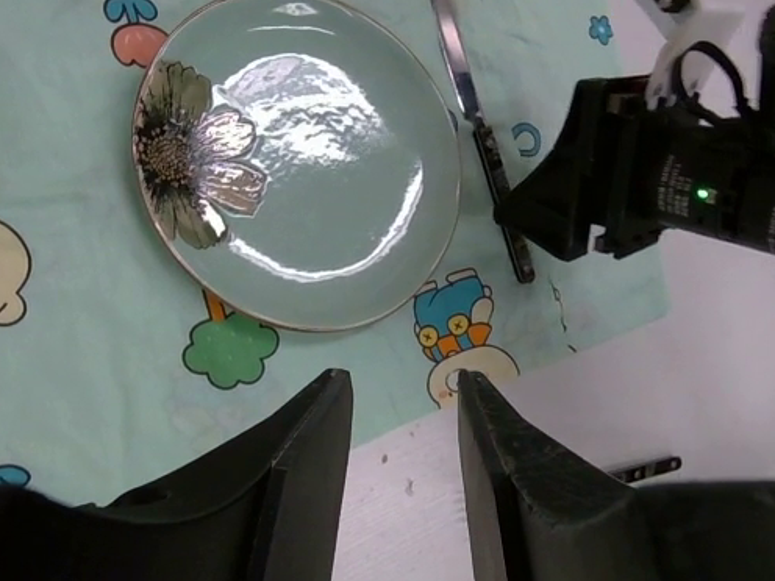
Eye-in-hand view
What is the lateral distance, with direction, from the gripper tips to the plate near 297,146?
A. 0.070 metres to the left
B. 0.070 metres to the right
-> A
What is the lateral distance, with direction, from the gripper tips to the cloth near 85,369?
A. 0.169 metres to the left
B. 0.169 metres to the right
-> A
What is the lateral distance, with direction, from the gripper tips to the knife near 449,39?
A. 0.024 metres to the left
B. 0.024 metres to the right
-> B
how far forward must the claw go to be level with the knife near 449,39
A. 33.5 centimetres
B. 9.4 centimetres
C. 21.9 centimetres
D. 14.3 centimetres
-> A
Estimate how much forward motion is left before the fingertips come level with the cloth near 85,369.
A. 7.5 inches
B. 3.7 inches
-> B
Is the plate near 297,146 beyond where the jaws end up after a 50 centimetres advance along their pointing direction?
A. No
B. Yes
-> A
